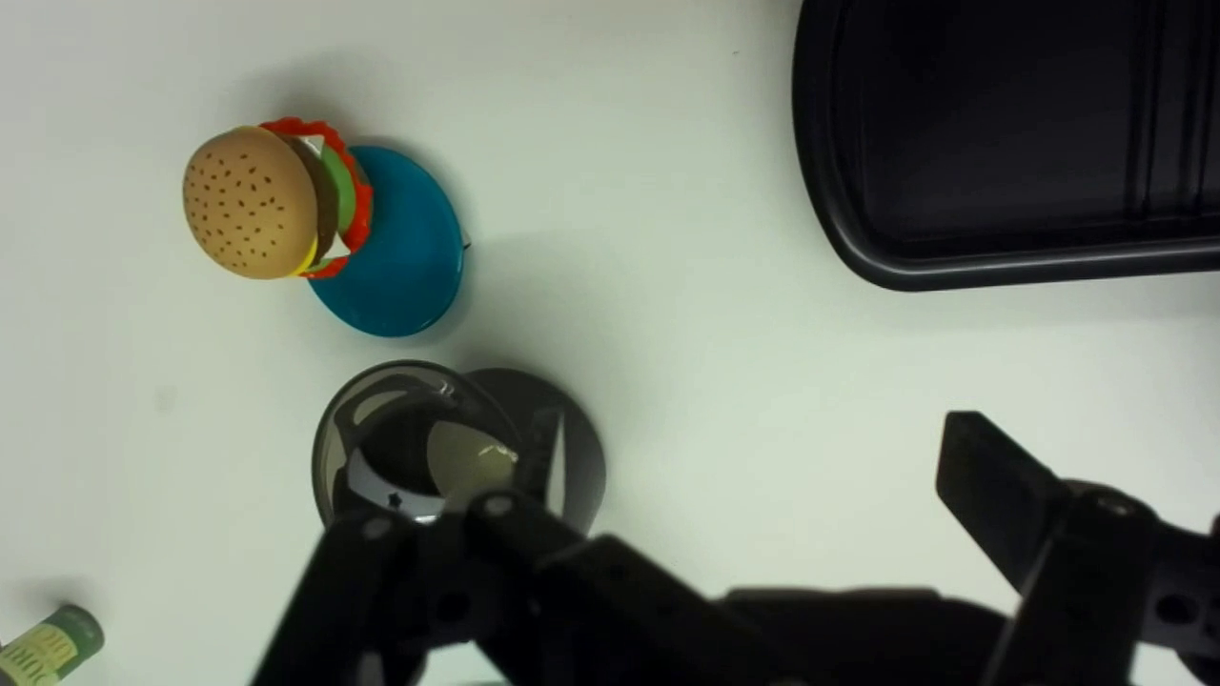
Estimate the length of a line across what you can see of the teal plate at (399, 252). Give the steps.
Physical span ≈ 9.4 cm
Edges: (369, 334), (420, 166)
Apparent span = √((420 − 369)² + (334 − 166)²) = 176 px
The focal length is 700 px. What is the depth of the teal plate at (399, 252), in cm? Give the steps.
Distance = focal length × physical span / apparent span = 700 × 9.4 / 176 = 37.4 cm
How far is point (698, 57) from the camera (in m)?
0.304
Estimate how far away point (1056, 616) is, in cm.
8.3
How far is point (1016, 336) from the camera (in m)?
0.307
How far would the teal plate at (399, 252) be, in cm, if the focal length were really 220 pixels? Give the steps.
Distance = focal length × physical span / apparent span = 220 × 9.4 / 176 = 11.8 cm
